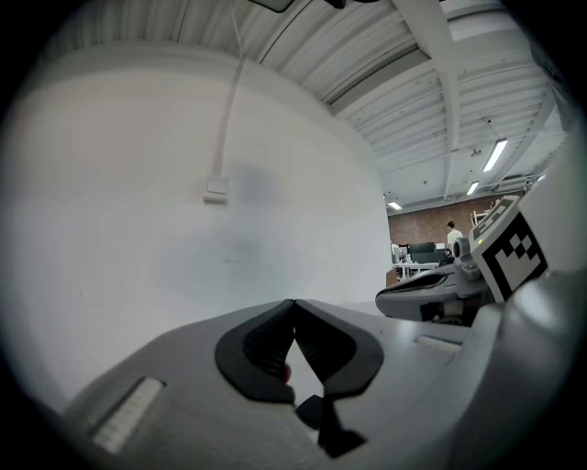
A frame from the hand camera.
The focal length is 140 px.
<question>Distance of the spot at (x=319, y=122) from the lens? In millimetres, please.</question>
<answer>973</answer>
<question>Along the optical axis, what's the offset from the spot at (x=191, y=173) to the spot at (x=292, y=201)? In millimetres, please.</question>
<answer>268</answer>
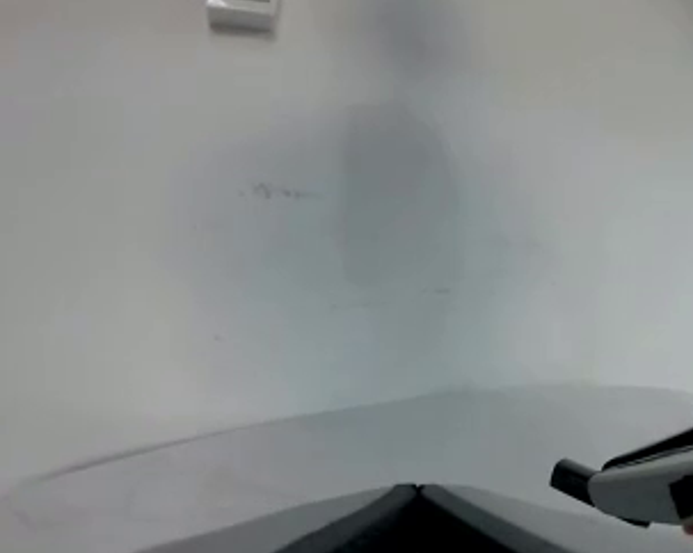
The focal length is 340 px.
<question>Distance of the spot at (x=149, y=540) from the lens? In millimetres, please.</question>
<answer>237</answer>
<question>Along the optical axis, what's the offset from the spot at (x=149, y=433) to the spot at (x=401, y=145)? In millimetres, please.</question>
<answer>81</answer>
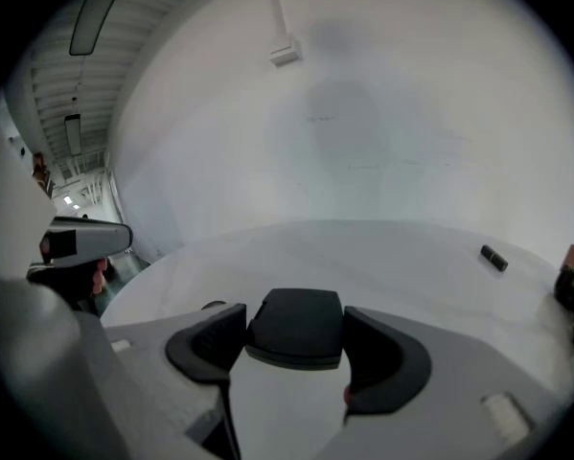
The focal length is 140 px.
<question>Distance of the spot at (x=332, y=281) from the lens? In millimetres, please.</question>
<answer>221</answer>
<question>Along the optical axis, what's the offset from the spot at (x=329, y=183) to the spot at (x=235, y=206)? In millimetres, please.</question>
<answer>181</answer>
